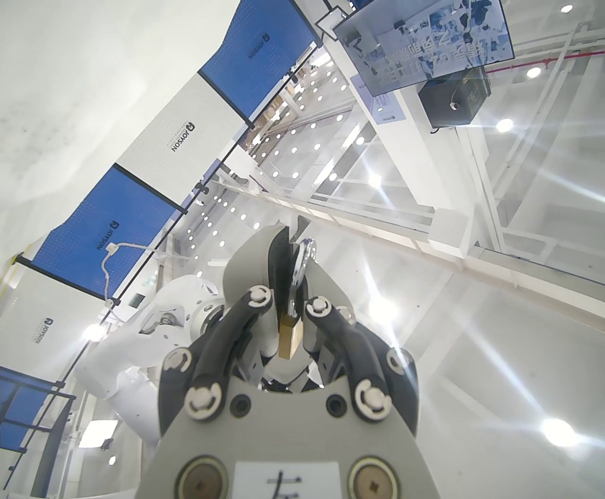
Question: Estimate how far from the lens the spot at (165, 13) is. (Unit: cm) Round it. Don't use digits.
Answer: Twenty centimetres.

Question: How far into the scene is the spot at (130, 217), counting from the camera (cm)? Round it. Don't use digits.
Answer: Two hundred seventy centimetres.

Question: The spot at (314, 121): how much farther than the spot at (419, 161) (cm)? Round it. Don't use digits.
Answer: Five hundred eighteen centimetres.

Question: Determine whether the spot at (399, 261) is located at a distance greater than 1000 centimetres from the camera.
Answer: No.

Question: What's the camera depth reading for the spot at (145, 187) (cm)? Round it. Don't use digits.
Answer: Two hundred sixty-six centimetres.

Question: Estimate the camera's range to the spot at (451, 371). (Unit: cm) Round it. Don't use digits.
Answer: Four hundred thirty centimetres.

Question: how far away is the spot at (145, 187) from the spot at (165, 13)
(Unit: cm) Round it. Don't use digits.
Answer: Three hundred two centimetres.

